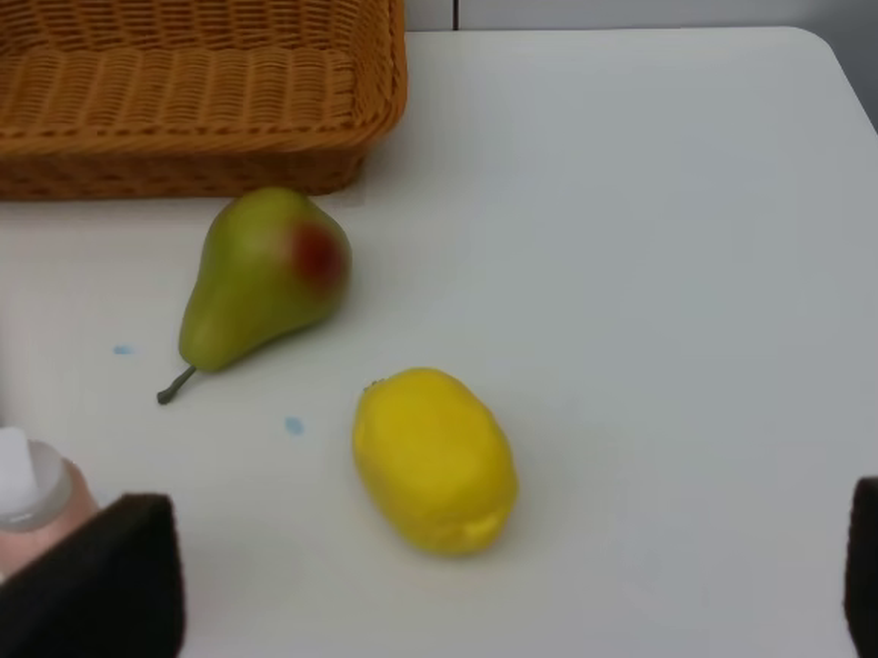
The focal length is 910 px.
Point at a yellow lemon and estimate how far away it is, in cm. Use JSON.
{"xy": [436, 458], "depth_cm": 36.3}
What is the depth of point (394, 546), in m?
0.399
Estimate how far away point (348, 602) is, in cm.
38.2
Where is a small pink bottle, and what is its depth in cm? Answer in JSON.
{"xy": [28, 499], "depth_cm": 28.6}
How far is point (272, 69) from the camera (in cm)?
61.2
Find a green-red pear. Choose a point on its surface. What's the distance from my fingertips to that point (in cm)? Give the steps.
Where the fingertips would meet: pixel (520, 534), depth ≈ 12.0 cm
Green-red pear: pixel (262, 278), depth ≈ 43.2 cm
Forward = object depth - fingertip depth = 43.2 - 12.0 = 31.2 cm
Right of the fingertips ≈ -11.0 cm
Down from the fingertips ≈ -4.0 cm
Distance = sqrt(forward^2 + right^2 + down^2) = sqrt(31.2^2 + (-11.0)^2 + (-4.0)^2) = 33.3 cm
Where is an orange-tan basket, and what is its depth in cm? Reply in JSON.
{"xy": [190, 73], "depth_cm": 61.8}
